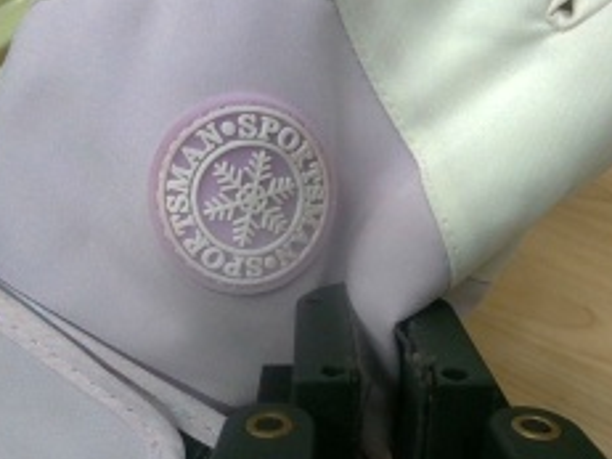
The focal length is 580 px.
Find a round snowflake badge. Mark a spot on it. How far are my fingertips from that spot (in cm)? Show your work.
Where the fingertips would meet: pixel (357, 343), depth ~ 11.2 cm
Round snowflake badge: pixel (245, 195), depth ~ 8.9 cm
Ahead = object depth - fingertip depth = 8.9 - 11.2 = -2.3 cm
Right of the fingertips ~ -1.9 cm
Down from the fingertips ~ -2.4 cm
Straight-line distance = sqrt(ahead**2 + right**2 + down**2) = sqrt((-2.3)**2 + (-1.9)**2 + (-2.4)**2) = 3.8 cm
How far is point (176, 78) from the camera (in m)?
0.09
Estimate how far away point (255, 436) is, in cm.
6.8
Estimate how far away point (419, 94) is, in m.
0.09
